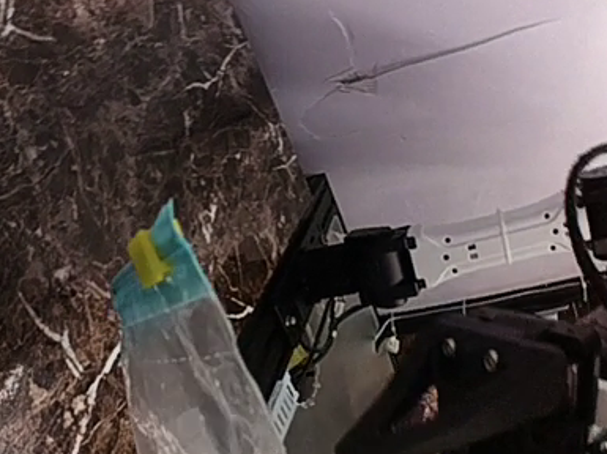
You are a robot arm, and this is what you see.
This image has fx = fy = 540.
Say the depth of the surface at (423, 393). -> 0.192 meters
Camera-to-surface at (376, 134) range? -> 0.782 meters
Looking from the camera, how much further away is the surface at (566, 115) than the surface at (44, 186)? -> 0.378 meters
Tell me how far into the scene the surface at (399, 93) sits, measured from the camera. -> 0.742 meters
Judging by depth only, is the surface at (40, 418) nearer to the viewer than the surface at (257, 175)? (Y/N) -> Y
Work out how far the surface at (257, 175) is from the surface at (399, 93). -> 0.260 meters
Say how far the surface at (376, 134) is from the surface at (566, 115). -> 0.283 meters
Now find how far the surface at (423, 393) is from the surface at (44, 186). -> 0.263 meters
